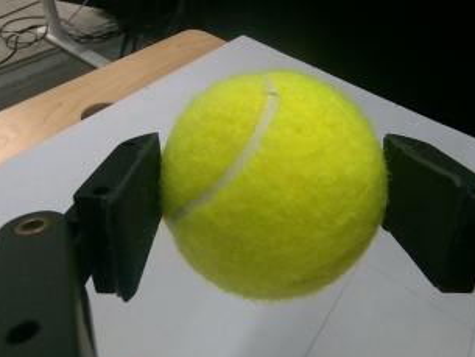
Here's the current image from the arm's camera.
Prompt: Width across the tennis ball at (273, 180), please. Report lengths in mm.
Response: Around 66mm

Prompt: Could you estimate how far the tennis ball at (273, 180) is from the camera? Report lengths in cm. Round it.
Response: Around 8cm

